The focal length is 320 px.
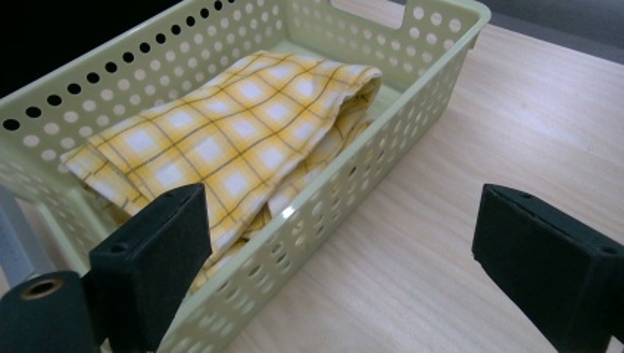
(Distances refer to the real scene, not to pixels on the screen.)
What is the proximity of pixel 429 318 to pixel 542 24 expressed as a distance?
1774 mm

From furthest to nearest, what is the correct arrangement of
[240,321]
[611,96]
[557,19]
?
[557,19] → [611,96] → [240,321]

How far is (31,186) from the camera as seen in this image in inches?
8.21

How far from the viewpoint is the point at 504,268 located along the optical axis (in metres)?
0.079

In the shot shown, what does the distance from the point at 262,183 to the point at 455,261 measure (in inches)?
5.15

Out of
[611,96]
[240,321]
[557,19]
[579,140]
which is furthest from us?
[557,19]

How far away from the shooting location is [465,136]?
25.6 cm

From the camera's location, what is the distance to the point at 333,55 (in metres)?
0.328

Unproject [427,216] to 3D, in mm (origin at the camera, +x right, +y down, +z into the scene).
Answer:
(80, 28, 219)

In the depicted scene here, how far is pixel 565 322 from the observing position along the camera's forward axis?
0.063m

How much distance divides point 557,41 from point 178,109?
169.7 cm

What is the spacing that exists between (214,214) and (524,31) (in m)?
1.722

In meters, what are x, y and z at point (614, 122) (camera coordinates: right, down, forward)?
(0.237, -0.042, 0.249)

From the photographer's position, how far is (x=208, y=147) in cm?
21.1

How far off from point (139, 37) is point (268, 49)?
13.5 cm

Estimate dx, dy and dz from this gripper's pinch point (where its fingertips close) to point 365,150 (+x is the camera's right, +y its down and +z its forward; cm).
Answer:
(2.1, -2.1, 6.5)

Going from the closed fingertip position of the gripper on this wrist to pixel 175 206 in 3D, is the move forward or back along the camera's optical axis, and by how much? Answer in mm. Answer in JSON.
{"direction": "back", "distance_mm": 43}

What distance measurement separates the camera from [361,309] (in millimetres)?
190

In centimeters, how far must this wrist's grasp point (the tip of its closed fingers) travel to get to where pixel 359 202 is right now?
11.8

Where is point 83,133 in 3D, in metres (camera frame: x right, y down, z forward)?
(-0.179, -0.034, 0.249)

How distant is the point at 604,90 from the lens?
0.884ft

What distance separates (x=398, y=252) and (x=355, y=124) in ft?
0.304

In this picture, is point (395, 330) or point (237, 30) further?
point (237, 30)

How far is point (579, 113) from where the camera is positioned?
0.845 ft

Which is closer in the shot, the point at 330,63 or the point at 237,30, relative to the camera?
the point at 330,63

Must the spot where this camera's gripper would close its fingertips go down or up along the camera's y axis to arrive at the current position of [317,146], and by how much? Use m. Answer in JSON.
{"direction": "up", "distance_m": 0.026}

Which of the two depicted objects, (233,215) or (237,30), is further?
(237,30)
